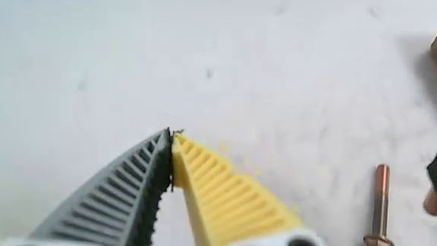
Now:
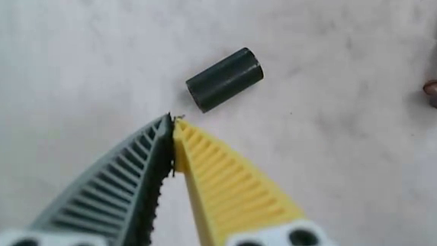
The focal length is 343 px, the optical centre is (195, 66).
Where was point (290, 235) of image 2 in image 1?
on the gripper
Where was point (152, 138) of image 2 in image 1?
on the gripper
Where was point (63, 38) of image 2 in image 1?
hidden
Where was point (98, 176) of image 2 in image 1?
on the gripper
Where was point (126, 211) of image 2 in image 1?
on the gripper
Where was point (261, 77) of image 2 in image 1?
hidden
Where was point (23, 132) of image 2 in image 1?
out of view
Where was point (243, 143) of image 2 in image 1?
out of view
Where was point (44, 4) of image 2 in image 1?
hidden
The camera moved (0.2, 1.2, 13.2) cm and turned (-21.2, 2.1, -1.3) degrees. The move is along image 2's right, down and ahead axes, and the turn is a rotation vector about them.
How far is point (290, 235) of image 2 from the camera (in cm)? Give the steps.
Same point in image 1: it moves with the camera, so can't triangulate
Estimated depth ≈ 7.6 cm
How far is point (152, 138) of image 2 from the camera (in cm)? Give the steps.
Same point in image 1: it moves with the camera, so can't triangulate
Estimated depth ≈ 11.8 cm
